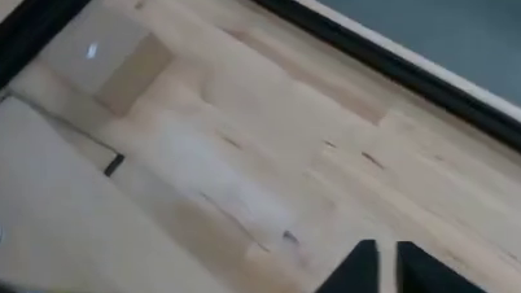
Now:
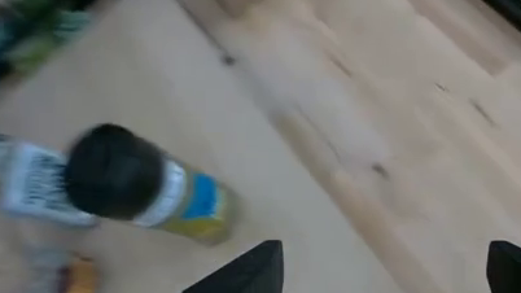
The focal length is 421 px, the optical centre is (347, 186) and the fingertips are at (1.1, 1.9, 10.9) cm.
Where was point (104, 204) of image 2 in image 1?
out of view
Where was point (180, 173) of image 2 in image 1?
out of view
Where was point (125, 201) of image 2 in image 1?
out of view
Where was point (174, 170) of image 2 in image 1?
out of view
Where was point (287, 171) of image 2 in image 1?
[176, 269]
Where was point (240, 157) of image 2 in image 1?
[127, 265]
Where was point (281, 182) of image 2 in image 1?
[173, 281]
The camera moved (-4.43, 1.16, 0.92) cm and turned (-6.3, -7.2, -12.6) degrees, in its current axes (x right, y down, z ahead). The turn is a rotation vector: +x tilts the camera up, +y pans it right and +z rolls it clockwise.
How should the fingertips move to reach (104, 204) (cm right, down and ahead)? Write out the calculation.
In image 1: out of view, so can't triangulate
Depth ≈ 19.4 cm
Right of the camera = (x - centre x) * depth / focal length = (104 - 347) * 19.4 / 421 = -11.2 cm
Down from the camera = (y - centre y) * depth / focal length = (204 - 186) * 19.4 / 421 = 0.8 cm
Offset = (right, down, depth) - fingertips = (-11.2, 0.8, 19.4) - (1.1, 1.9, 10.9) = (-12.3, -1.1, 8.5) cm
Would the fingertips close on that exact spot? no
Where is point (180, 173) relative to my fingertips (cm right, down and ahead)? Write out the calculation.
In image 1: out of view, so can't triangulate
Depth ≈ 22.3 cm
Right of the camera = (x - centre x) * depth / focal length = (180 - 347) * 22.3 / 421 = -8.8 cm
Down from the camera = (y - centre y) * depth / focal length = (173 - 186) * 22.3 / 421 = -0.7 cm
Offset = (right, down, depth) - fingertips = (-8.8, -0.7, 22.3) - (1.1, 1.9, 10.9) = (-9.9, -2.6, 11.4) cm
Would the fingertips close on that exact spot? no
